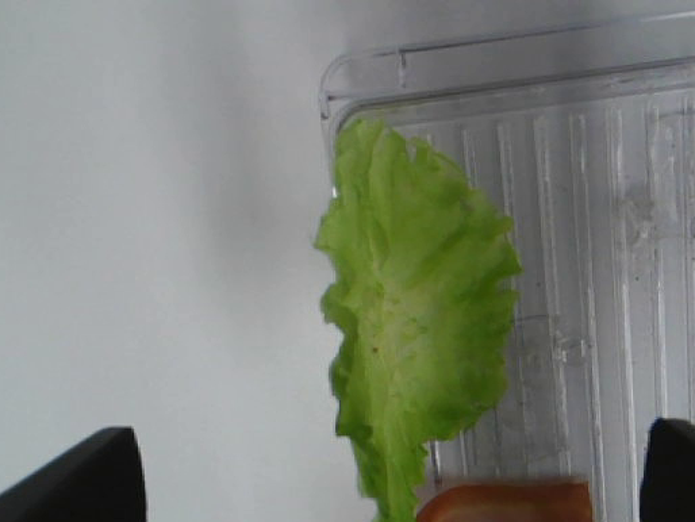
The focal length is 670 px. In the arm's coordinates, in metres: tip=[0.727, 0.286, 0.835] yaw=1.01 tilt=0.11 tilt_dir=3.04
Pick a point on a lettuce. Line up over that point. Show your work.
Lettuce: at (419, 250)
Going straight down, the gripper lands at: (400, 335)
Gap right in the picture ≈ 0.005 m
Gap up in the picture ≈ 0.023 m
Picture right, in the arm's axes = (cos(yaw), sin(yaw)) = (cos(1.01), sin(1.01)) = (0.532, 0.847)
Picture up, in the arm's axes = (-sin(yaw), cos(yaw)) = (-0.847, 0.532)
Move = gap right × picture right + gap up × picture up = 0.005 × (0.532, 0.847) + 0.023 × (-0.847, 0.532) = (-0.017, 0.016) m
New position = tip + move = (0.727, 0.286) + (-0.017, 0.016) = (0.710, 0.302) m
Distance to move = √((-0.017)² + 0.016²) = 0.023 m
Lined up to begin with (within 0.02 m)? 0.023 ≥ 0.02, so no
